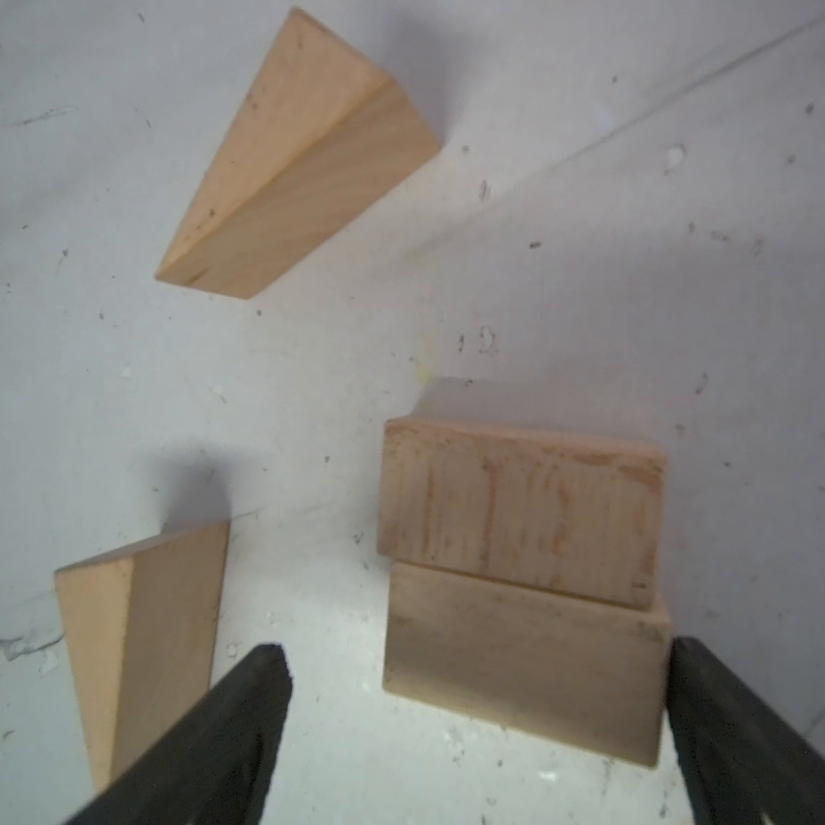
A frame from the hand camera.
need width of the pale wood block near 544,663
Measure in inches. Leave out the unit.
1.1

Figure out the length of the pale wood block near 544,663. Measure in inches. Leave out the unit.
2.4

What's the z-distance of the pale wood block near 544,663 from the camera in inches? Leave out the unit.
3.8

